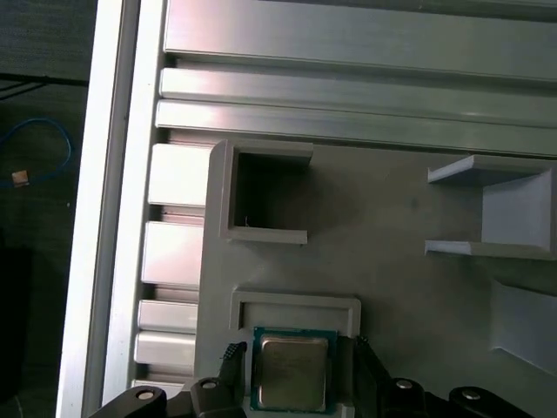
How far does the cpu at (291, 370) sit from the surface at (129, 136) (cm)? Just the number.
Answer: 14.0
I'd like the distance from the camera to the cpu at (291, 370). (Unit: cm) Just the number.
Answer: 15.1
Could you check which is nearer to the camera, the surface at (161, 326) or the surface at (501, 171)?
Answer: surface at (501, 171)
Say how far the surface at (161, 326) is from the surface at (370, 162). (Unit: cm) Just the number.
Answer: 13.3
What distance separates the surface at (217, 104) from the camera (cm)? Just the number.
Answer: 17.8
The surface at (370, 162) vs the surface at (32, 345): is the first one farther from the camera? (yes/no)
Answer: No.
How far is the surface at (129, 136) from me, looking through this camera (cm)? Just the number.
Answer: 17.7
